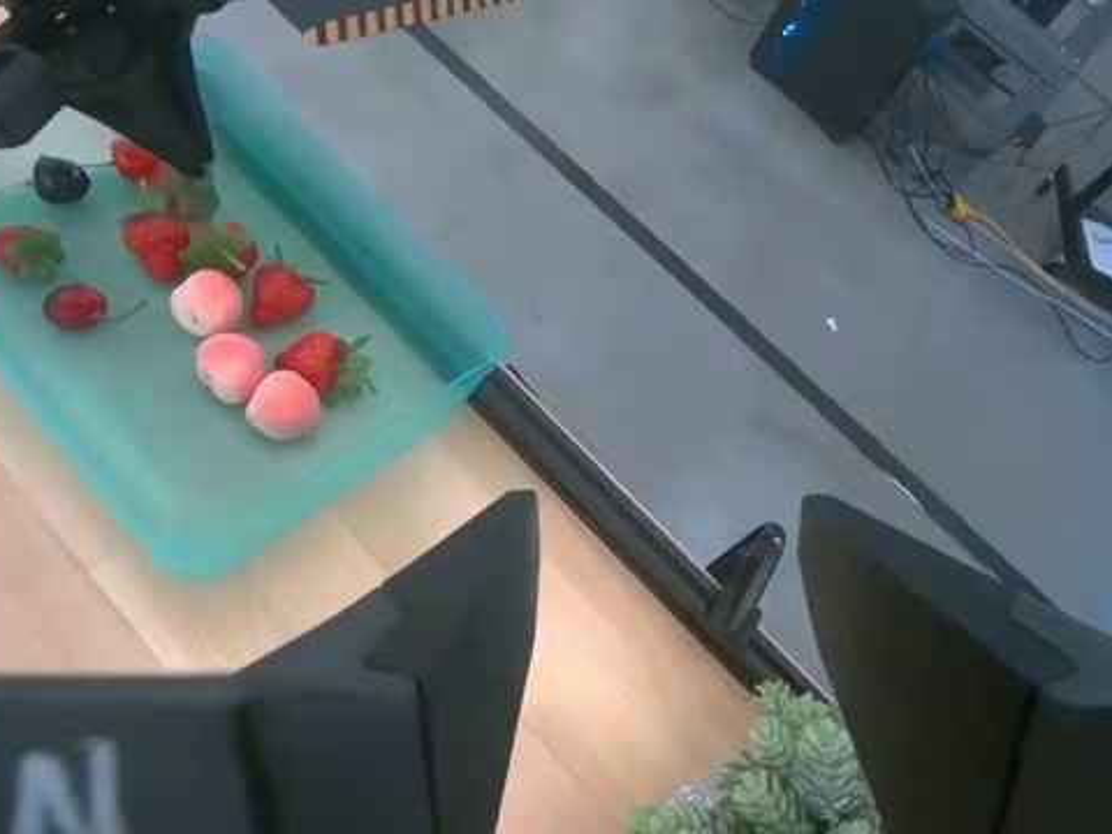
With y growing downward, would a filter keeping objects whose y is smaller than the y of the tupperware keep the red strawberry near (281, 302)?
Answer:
yes
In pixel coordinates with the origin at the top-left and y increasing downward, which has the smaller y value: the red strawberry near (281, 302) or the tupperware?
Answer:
the red strawberry
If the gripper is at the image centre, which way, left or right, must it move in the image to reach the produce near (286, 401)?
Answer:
left
